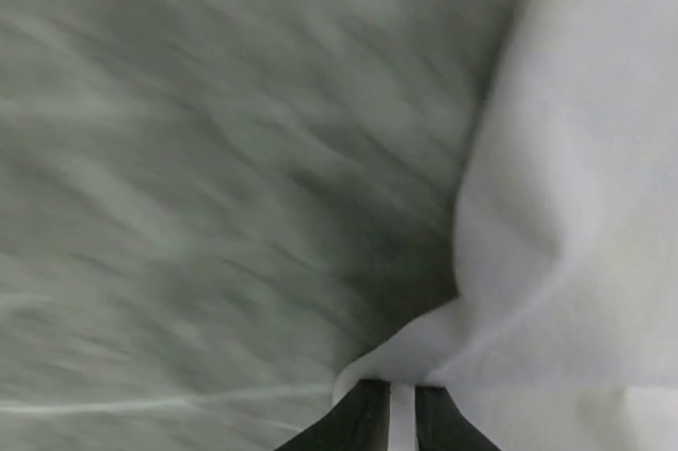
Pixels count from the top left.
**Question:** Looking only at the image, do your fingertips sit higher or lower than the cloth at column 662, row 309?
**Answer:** The fingertips are lower in the image.

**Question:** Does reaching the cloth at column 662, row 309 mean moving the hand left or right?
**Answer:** Right, I think.

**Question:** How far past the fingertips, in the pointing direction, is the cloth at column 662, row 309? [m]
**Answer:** 0.010 m ahead.

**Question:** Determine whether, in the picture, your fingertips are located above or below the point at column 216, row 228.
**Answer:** The fingertips appear below the point at column 216, row 228 in the picture.

